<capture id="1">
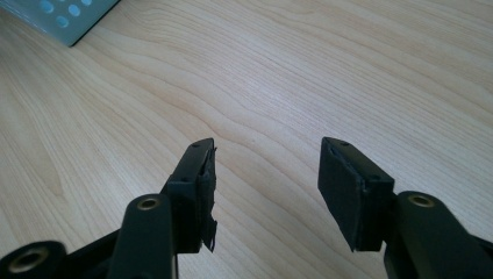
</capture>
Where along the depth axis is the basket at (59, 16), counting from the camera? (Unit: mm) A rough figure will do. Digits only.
220

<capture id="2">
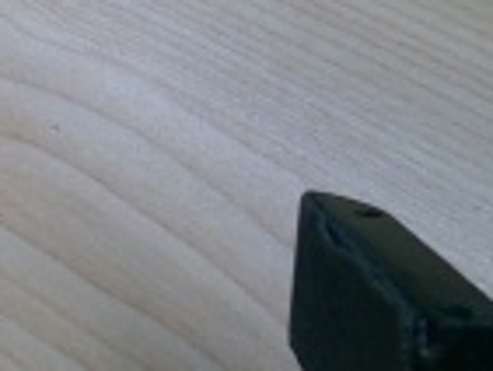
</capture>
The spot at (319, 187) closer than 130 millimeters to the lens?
No

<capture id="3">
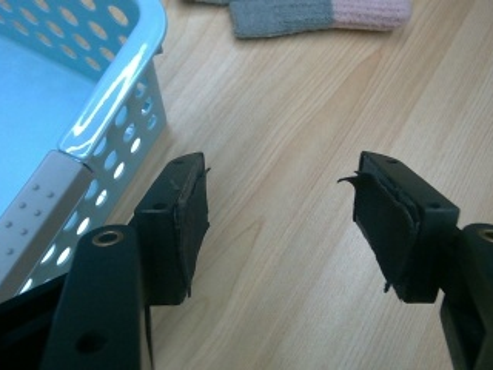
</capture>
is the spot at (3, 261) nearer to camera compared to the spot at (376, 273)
Yes

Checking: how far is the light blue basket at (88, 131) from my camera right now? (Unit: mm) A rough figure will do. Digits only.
104

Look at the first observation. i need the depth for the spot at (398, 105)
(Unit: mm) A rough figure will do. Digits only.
162

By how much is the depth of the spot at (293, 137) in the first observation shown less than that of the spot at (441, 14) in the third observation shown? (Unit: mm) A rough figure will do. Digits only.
68

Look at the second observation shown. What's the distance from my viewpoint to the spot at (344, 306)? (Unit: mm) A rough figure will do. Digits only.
90

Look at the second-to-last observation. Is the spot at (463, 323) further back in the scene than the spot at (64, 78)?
No

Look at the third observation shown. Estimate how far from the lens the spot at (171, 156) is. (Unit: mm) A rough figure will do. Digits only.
190

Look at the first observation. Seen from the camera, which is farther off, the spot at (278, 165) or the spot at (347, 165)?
spot at (278, 165)

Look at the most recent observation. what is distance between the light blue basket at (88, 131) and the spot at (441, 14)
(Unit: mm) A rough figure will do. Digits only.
254

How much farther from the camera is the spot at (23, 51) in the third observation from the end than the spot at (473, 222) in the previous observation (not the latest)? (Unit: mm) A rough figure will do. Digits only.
94

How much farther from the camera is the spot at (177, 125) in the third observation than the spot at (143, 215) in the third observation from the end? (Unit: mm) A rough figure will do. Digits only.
134

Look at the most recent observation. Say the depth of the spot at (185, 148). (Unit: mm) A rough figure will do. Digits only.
192

